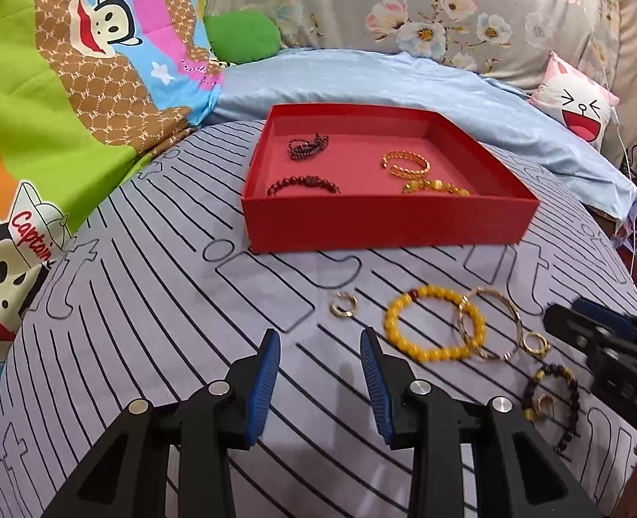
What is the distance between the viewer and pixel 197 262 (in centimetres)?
19.9

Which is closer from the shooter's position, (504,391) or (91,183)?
(504,391)

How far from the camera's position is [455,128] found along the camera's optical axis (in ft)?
0.995

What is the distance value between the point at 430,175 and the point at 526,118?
0.581 meters

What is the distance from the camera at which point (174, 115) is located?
0.361 metres

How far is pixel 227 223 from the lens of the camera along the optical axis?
23.3 cm

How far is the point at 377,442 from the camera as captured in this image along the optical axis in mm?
117

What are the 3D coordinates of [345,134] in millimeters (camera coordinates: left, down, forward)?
(-39, -177, 367)

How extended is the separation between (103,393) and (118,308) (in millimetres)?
67

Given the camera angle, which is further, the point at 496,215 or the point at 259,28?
the point at 259,28

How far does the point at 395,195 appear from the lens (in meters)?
0.171

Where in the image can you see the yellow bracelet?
(432, 326)

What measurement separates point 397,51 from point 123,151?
1.178 meters

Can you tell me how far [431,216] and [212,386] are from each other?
0.566ft

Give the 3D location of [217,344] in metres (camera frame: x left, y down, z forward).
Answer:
(0.061, 0.052, 0.154)

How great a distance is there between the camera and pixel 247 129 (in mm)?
396

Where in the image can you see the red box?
[387,222]

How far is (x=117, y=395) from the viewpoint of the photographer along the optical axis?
0.403ft

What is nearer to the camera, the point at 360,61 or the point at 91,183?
the point at 91,183
